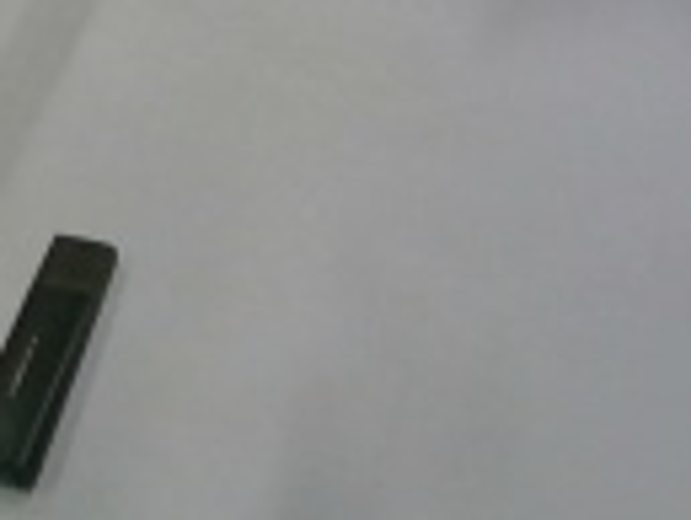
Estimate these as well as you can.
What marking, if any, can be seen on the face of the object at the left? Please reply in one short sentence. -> It bears a thin, pale line of marking that is too blurred to read.
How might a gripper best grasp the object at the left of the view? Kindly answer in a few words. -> Gently, across its narrow width.
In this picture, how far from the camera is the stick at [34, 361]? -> 247 mm
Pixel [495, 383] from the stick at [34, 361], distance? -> 99 mm
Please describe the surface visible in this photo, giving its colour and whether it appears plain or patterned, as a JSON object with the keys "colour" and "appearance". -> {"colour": "light grey", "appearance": "plain"}
